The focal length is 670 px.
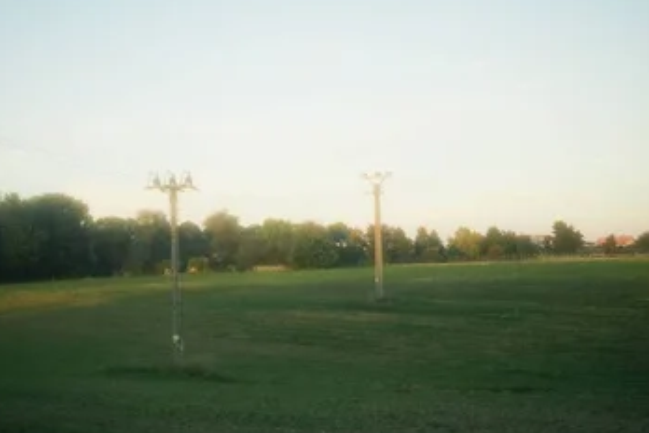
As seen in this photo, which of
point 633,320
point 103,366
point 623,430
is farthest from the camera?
point 633,320

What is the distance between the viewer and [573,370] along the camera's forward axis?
101 feet

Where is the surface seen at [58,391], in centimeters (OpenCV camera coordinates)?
(-970, 636, 2385)

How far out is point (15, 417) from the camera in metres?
18.1

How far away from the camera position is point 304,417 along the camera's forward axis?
19.7 m

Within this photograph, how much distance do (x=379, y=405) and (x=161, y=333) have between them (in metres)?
29.5

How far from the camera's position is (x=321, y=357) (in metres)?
36.1

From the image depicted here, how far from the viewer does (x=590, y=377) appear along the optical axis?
28937 millimetres

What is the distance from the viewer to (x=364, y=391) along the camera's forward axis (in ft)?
83.1

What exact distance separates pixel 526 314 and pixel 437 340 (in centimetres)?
1520

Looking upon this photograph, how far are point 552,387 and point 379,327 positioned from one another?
2247 centimetres

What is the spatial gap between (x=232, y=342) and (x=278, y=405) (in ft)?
72.1

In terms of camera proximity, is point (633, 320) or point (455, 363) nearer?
point (455, 363)

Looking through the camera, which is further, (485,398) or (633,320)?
(633,320)

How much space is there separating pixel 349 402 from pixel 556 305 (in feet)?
139

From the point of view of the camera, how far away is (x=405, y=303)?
65635 millimetres

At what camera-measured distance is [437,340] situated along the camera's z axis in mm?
41934

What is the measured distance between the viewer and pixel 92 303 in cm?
7153

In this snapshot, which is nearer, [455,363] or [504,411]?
[504,411]

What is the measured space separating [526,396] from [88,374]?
18518 mm

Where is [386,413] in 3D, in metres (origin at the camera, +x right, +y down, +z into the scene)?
(1.82, 5.88, 20.41)

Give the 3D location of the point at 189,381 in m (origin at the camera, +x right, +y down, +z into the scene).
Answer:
(-5.95, 7.21, 29.05)

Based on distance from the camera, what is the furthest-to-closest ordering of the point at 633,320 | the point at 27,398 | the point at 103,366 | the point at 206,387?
the point at 633,320
the point at 103,366
the point at 206,387
the point at 27,398
